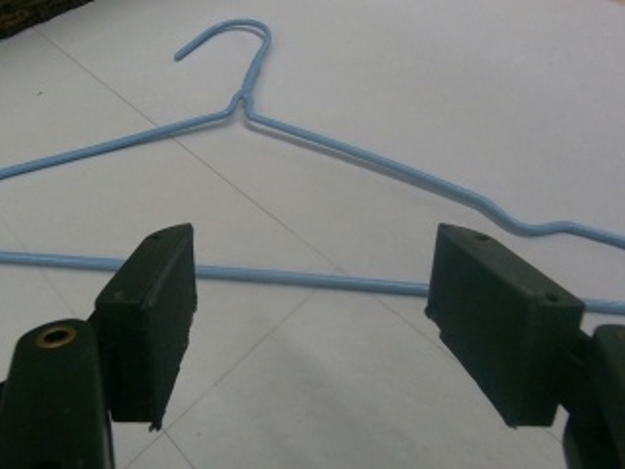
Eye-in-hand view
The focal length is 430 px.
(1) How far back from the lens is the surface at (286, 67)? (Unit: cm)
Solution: Its depth is about 26.5cm.
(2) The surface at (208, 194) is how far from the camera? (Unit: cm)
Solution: 20.4cm or so.
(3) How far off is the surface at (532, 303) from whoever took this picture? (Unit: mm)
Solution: 72mm from the camera.
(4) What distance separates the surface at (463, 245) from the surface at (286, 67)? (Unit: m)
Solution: 0.209m
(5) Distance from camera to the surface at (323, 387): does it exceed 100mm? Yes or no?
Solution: Yes
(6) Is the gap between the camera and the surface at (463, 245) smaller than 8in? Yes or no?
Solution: Yes
